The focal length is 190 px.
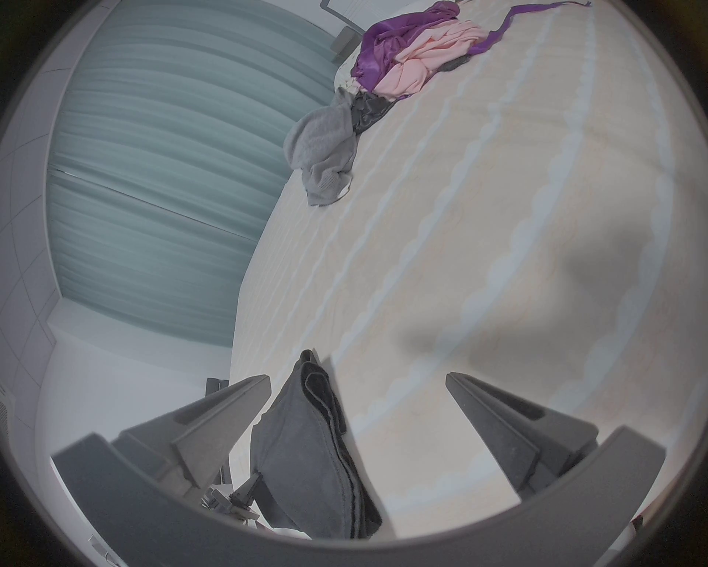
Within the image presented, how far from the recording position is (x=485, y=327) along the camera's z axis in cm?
10.2

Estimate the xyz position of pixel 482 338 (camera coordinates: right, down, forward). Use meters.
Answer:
(0.079, 0.033, 0.101)

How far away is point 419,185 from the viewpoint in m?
0.176

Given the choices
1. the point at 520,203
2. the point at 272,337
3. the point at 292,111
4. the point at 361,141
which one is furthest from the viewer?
the point at 292,111

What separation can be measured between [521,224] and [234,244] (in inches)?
71.43

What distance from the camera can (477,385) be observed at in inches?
2.59

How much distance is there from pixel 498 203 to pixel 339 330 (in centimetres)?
19.3

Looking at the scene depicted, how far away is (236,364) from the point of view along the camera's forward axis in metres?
0.751

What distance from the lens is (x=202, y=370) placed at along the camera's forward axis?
1.807 meters

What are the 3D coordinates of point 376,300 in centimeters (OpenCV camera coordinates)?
(2.2, 1.6, 18.2)

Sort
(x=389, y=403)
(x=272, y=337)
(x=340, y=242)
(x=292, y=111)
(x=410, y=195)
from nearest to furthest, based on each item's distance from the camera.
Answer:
1. (x=389, y=403)
2. (x=410, y=195)
3. (x=340, y=242)
4. (x=272, y=337)
5. (x=292, y=111)

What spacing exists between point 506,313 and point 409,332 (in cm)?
7.2

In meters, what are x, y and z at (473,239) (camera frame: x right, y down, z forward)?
(0.086, -0.032, 0.121)

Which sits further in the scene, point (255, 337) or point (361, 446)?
point (255, 337)

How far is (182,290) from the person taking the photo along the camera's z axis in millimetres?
1514

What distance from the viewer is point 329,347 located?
0.221 metres

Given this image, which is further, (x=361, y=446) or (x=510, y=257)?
(x=361, y=446)

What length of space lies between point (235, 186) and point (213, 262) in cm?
72.0

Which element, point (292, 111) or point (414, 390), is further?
point (292, 111)

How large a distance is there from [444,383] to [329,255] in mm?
226

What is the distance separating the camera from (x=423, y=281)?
0.147 m

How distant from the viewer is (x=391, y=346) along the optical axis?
0.154 m

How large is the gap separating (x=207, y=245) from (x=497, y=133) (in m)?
1.889
